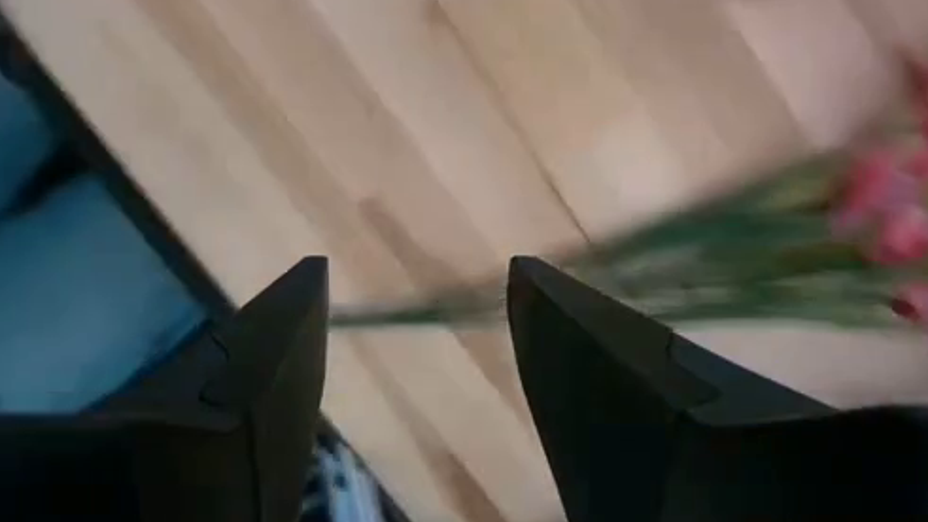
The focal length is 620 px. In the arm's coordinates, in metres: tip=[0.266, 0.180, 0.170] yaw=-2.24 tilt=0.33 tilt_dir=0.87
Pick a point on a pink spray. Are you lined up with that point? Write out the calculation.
Pink spray: at (889, 208)
Spot straight below the gripper: (530, 96)
Offset right in the image ≈ 0.134 m
Offset up in the image ≈ -0.031 m
Image right, in the arm's axes = (cos(yaw), sin(yaw)) = (cos(-2.24), sin(-2.24)) = (-0.620, -0.784)
Image up, in the arm's axes = (-sin(yaw), cos(yaw)) = (0.784, -0.620)
Move = offset right × image right + offset up × image up = 0.134 × (-0.620, -0.784) + (-0.031) × (0.784, -0.620) = (-0.107, -0.086) m
New position = tip + move = (0.266, 0.180) + (-0.107, -0.086) = (0.159, 0.094) m
Distance to move = √((-0.107)² + (-0.086)²) = 0.137 m
Lined up (within 0.02 m)? 0.137 ≥ 0.02, so no
